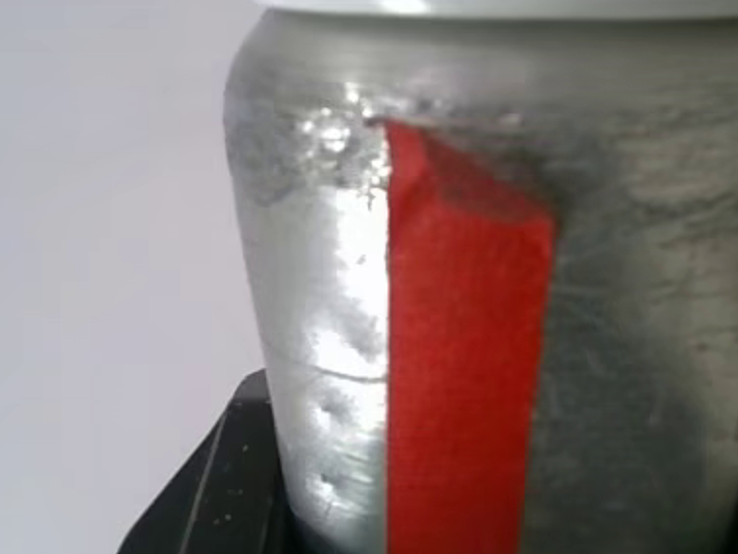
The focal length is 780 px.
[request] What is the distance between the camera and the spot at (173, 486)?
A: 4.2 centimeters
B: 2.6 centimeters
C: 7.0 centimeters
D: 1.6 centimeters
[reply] C: 7.0 centimeters
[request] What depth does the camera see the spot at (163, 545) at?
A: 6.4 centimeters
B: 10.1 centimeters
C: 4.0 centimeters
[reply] A: 6.4 centimeters
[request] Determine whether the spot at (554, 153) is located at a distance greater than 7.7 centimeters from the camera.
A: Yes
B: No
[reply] B: No
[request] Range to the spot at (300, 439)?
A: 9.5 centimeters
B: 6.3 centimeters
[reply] B: 6.3 centimeters
